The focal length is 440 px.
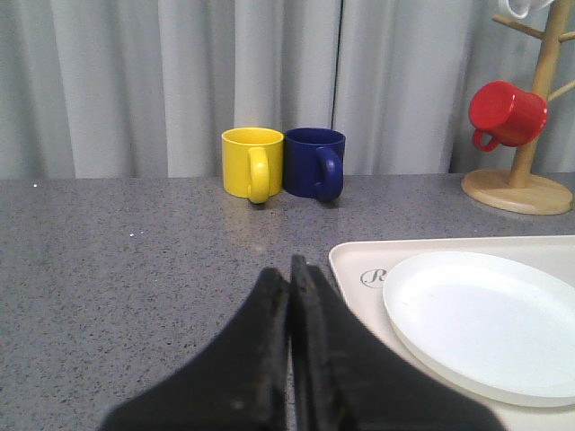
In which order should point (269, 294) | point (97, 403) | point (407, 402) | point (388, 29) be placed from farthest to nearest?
1. point (388, 29)
2. point (97, 403)
3. point (269, 294)
4. point (407, 402)

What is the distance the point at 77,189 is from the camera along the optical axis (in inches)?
25.14

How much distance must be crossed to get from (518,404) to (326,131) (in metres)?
0.444

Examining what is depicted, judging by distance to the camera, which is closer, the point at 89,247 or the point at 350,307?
the point at 350,307

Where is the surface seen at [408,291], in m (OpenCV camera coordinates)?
(0.115, 0.092, 0.424)

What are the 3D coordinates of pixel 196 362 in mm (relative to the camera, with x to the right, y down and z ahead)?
(-15, 27, 73)

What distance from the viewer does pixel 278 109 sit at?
0.680 m

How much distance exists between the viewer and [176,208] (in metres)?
0.586

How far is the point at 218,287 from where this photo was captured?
42.7cm

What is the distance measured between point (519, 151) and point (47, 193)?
2.204ft

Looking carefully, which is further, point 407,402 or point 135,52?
point 135,52

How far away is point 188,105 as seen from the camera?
649 mm

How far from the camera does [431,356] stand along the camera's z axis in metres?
0.334

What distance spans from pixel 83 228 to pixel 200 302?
21.5cm

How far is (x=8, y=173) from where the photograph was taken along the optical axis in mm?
672

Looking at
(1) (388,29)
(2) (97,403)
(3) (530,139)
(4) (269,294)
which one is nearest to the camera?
(4) (269,294)

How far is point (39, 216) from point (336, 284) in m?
0.386

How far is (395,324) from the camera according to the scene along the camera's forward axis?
0.366 metres

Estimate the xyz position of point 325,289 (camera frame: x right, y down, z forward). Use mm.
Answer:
(9, 22, 103)

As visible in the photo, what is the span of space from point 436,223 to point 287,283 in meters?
0.489

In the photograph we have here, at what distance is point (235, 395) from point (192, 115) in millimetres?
629

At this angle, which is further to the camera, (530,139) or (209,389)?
(530,139)

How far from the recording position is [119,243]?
499 millimetres
